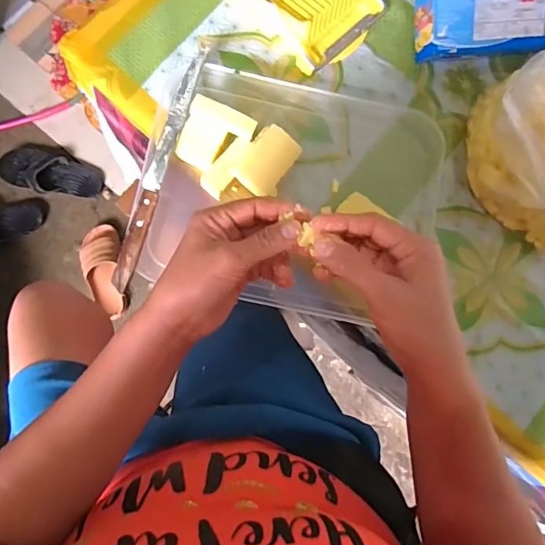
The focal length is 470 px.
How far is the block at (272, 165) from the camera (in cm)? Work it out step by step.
Opposite edges: (285, 132), (249, 192)
True size: about 7.5 cm
Size in the image = sqrt((285 - 249)^2 + (192 - 132)^2) = 70 px
Depth = focal length * true size / size in the image = 470 * 7.5 / 70 = 50.4 cm
